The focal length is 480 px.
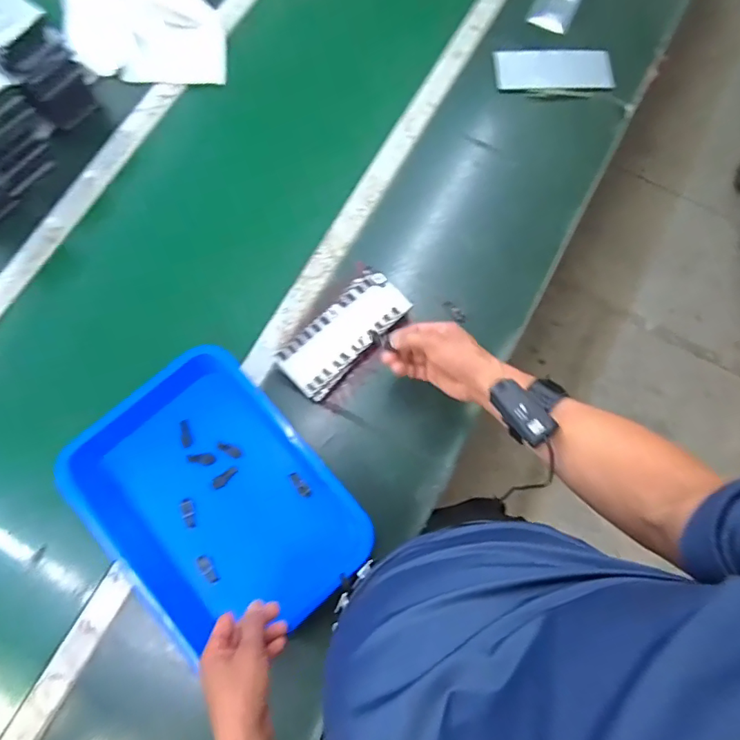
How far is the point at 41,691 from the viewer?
0.581 metres

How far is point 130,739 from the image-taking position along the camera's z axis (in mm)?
600

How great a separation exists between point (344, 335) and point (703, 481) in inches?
17.65

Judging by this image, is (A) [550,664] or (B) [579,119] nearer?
(A) [550,664]

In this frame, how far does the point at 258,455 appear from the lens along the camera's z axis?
26.47 inches

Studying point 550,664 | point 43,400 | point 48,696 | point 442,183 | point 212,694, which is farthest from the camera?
point 442,183

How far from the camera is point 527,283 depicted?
990 millimetres

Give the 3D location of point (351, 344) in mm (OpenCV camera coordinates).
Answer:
(-27, -36, 677)

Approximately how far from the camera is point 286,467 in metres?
0.665

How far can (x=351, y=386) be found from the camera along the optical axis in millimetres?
697

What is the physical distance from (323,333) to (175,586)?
0.385 meters

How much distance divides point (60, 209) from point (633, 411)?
5.240ft

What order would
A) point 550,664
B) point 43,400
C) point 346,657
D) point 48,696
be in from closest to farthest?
point 550,664 → point 346,657 → point 48,696 → point 43,400

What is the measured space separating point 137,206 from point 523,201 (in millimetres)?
693

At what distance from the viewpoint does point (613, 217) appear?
1.538 metres

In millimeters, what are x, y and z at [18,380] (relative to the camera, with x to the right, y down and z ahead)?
(-510, 16, 693)

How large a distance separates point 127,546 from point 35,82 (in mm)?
690

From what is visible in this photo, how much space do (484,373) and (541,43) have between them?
2.169 ft

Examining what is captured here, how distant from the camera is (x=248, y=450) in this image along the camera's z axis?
676 mm

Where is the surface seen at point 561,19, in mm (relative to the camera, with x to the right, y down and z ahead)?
(338, -619, 845)

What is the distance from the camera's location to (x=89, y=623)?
0.608 meters

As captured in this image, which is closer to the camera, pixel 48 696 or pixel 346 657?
pixel 346 657

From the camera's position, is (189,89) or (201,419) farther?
(189,89)
